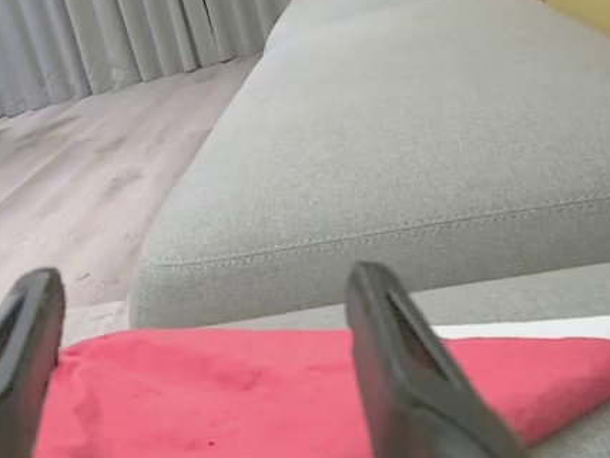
From pixel [478, 348], how far is pixel [147, 20]? In mm, please. Reply in plain English.
Answer: About 3613 millimeters, straight-line.
Which of these is closer to the viewer: pixel [227, 69] or pixel [596, 344]? Reply in plain English.
Answer: Pixel [596, 344], I think.
How much distance lies between pixel [596, 344] and pixel [227, 69], point to point? In mm, please. Reply in plain English.
Answer: Roughly 3251 millimeters.
